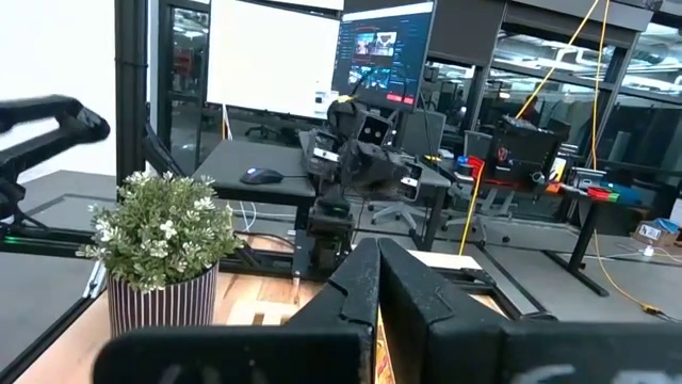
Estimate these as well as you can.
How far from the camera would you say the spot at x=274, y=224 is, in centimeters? It's roughly 268.7 centimeters from the lens.
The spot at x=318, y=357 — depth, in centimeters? 3.5 centimeters, roughly.
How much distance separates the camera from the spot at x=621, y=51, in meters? About 3.573 meters from the camera.
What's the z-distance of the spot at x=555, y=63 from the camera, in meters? It's about 3.602 meters away.
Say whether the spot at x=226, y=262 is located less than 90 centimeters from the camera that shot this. Yep
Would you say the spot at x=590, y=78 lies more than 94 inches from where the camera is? Yep
